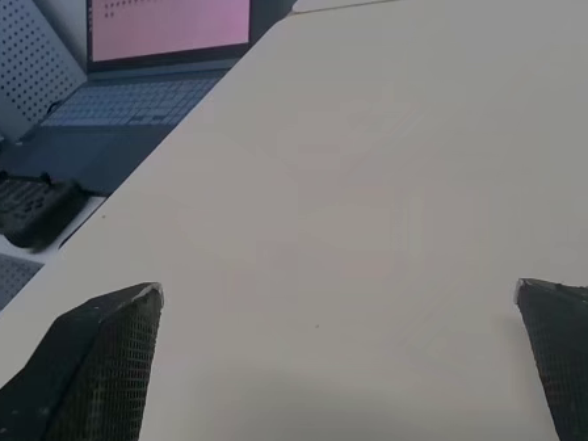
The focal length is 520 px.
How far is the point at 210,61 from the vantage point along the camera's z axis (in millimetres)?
736

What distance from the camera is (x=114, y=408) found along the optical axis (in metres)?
0.075

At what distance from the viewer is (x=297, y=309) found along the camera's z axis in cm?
14.5

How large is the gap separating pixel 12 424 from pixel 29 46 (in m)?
1.042

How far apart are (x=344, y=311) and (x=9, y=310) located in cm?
14.4

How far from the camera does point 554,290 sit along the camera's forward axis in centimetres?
8.6

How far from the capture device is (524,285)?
0.097 metres

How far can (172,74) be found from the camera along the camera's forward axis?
2.620 ft

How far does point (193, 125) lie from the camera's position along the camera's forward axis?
0.895 feet

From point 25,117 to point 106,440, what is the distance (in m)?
0.999

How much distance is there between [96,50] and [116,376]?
2.956 ft

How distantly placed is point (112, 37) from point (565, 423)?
0.893 m

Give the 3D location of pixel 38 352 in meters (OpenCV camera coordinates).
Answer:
(-0.035, 0.018, 0.070)

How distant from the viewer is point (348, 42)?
281mm

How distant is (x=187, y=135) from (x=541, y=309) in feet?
0.692

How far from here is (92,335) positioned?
0.072 metres

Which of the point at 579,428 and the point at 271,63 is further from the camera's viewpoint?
the point at 271,63

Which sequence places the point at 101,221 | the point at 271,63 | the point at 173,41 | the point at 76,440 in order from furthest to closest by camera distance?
1. the point at 173,41
2. the point at 271,63
3. the point at 101,221
4. the point at 76,440

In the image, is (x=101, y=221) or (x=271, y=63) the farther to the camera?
(x=271, y=63)

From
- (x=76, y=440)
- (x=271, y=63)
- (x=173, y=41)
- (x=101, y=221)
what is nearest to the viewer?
(x=76, y=440)

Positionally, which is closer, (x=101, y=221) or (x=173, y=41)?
(x=101, y=221)

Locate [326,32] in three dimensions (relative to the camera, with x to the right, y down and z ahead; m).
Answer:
(0.018, -0.107, 0.304)

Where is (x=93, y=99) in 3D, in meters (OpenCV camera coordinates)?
(-0.329, -0.199, 0.872)
